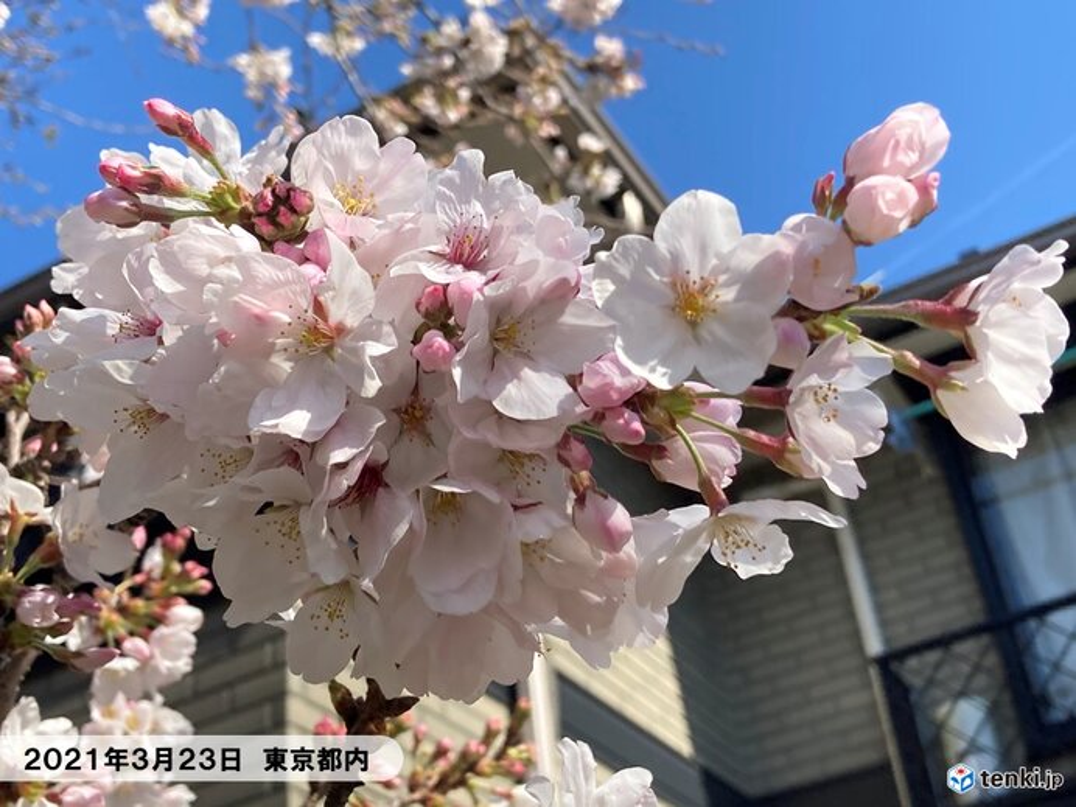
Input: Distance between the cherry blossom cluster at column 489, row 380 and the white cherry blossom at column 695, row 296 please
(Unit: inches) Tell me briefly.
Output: 1.6 in or so.
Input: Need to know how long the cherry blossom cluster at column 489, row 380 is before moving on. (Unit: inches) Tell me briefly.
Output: It's about 6.7 in long.
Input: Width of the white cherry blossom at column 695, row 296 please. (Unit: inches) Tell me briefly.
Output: 1.3 in wide.
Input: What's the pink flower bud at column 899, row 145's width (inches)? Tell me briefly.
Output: My estimate is 0.4 in.
